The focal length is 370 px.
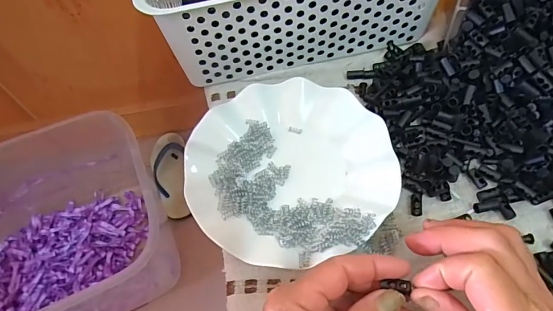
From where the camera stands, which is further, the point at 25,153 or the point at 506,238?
the point at 25,153

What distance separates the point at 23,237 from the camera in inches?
32.57

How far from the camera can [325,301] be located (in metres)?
0.221

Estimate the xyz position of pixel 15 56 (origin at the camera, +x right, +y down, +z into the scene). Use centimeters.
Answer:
(-47.9, -18.2, 68.5)

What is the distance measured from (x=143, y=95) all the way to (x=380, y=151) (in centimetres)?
63.3

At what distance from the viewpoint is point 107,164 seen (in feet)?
3.091

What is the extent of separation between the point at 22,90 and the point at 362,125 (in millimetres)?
735

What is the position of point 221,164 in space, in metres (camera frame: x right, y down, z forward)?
(-0.051, 0.008, 0.346)

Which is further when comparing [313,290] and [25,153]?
[25,153]

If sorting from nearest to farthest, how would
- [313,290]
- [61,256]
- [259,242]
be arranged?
[313,290]
[259,242]
[61,256]

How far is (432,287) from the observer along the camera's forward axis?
22.7cm

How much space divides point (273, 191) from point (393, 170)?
10.7 centimetres

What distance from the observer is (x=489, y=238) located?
0.222 metres

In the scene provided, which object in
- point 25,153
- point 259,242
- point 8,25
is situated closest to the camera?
point 259,242

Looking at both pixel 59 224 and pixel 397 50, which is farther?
pixel 59 224

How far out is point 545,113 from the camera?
329mm

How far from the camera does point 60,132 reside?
34.61 inches

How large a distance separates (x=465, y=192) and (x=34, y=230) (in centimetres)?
86.6

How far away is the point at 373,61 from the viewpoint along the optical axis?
0.408 meters

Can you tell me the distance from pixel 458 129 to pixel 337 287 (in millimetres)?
202

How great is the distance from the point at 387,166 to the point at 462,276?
12.9 cm

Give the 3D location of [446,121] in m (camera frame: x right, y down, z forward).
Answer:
(0.158, -0.032, 0.346)

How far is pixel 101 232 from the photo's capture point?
825 mm
